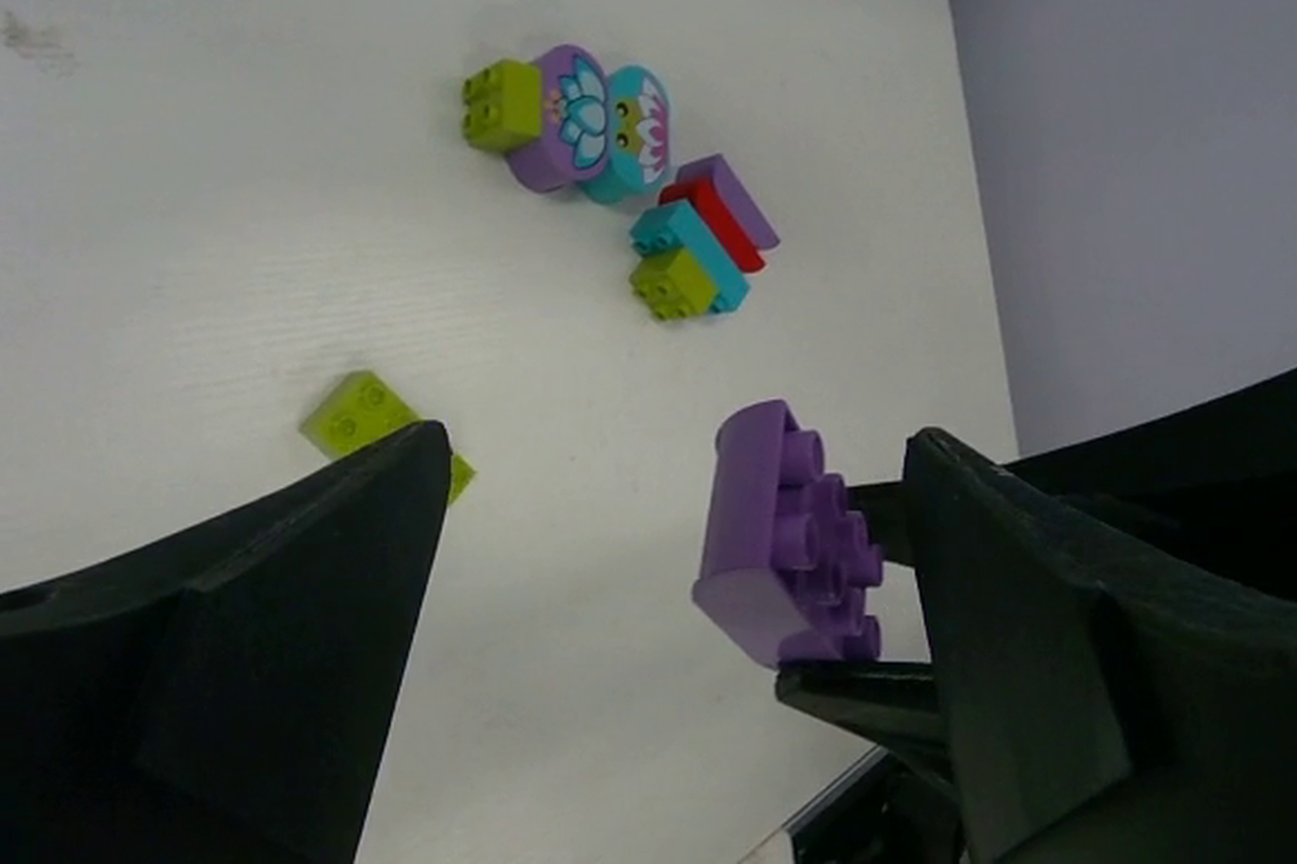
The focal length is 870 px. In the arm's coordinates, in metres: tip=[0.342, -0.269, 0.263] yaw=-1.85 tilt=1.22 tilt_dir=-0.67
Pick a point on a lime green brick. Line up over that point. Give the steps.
Lime green brick: pixel (500, 96)
Where the gripper would land: (220, 466)
Gap right in the picture ≈ 0.085 m
Gap up in the picture ≈ 0.158 m
Picture right, in the arm's axes = (cos(yaw), sin(yaw)) = (cos(-1.85), sin(-1.85)) = (-0.276, -0.961)
Picture up, in the arm's axes = (-sin(yaw), cos(yaw)) = (0.961, -0.276)
Move = gap right · picture right + gap up · picture up = 0.085 · (-0.276, -0.961) + 0.158 · (0.961, -0.276) = (0.128, -0.125) m
Target = tip + move = (0.342, -0.269) + (0.128, -0.125) = (0.470, -0.394) m
Length of the move = √(0.128² + (-0.125)²) = 0.179 m
Lined up to begin with (within 0.02 m)? 0.179 ≥ 0.02, so no
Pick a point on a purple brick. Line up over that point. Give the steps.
Purple brick: pixel (791, 563)
Where the gripper would land: (220, 466)
Gap right in the picture ≈ 0.010 m
Gap up in the picture ≈ -0.020 m
Picture right, in the arm's axes = (cos(yaw), sin(yaw)) = (cos(-1.85), sin(-1.85)) = (-0.276, -0.961)
Picture up, in the arm's axes = (-sin(yaw), cos(yaw)) = (0.961, -0.276)
Move = gap right · picture right + gap up · picture up = 0.010 · (-0.276, -0.961) + (-0.020) · (0.961, -0.276) = (-0.022, -0.004) m
Target = tip + move = (0.342, -0.269) + (-0.022, -0.004) = (0.320, -0.273) m
Length of the move = √((-0.022)² + (-0.004)²) = 0.022 m
Lined up to begin with (within 0.02 m)? 0.022 ≥ 0.02, so no
